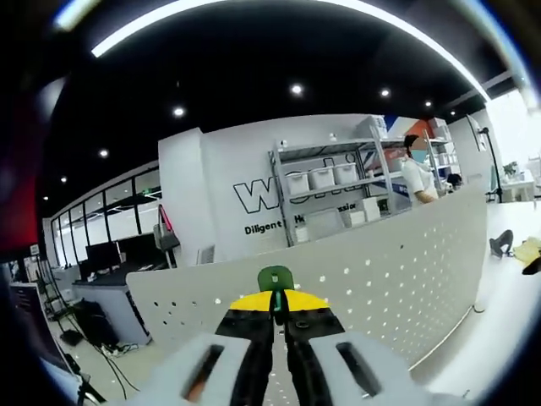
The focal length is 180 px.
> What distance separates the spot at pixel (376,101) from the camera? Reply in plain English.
In this image, the depth of the spot at pixel (376,101) is roughly 271.6 cm.
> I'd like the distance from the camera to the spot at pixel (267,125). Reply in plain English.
Seen from the camera, the spot at pixel (267,125) lies at a depth of 266.7 cm.
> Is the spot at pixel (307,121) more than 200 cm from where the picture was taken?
yes
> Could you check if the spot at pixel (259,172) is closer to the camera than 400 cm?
yes
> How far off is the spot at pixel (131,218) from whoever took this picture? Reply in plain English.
From where the picture was taken, the spot at pixel (131,218) is about 283.6 cm away.
